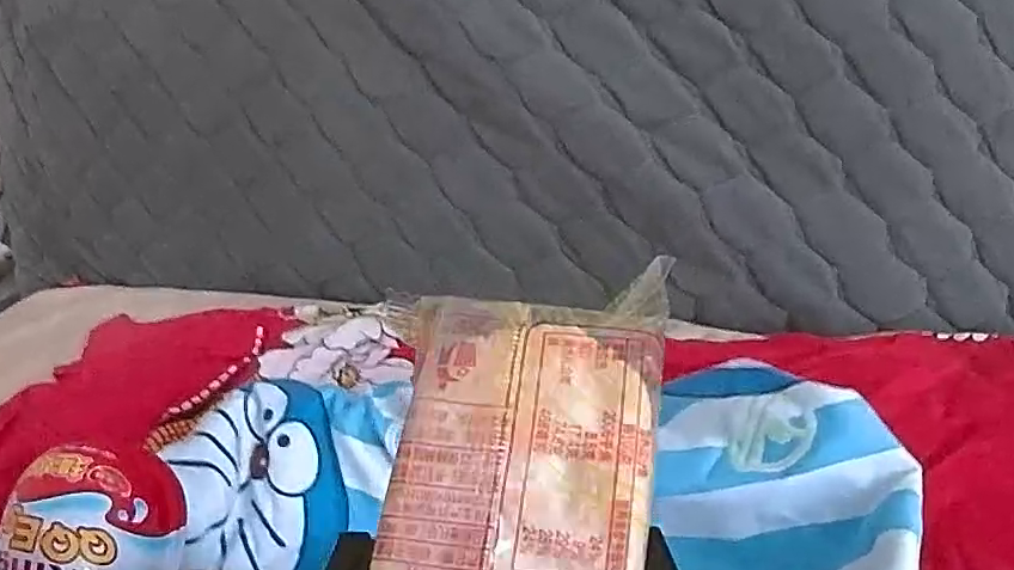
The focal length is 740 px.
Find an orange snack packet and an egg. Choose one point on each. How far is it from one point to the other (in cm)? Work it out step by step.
Orange snack packet: at (512, 555), depth ≈ 9.6 cm
Egg: at (81, 519), depth ≈ 14.6 cm
Difference in the image plane ≈ 9.9 cm
Depth difference = 14.6 − 9.6 = 5.0 cm
Distance = √(difference in the image plane² + depth difference²) = √(9.9² + 5.0²) = 11.1 cm
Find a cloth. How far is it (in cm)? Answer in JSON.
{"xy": [787, 483], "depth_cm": 25.2}
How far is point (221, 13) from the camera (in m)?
0.522
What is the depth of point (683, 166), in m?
0.473
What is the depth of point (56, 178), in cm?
62.6
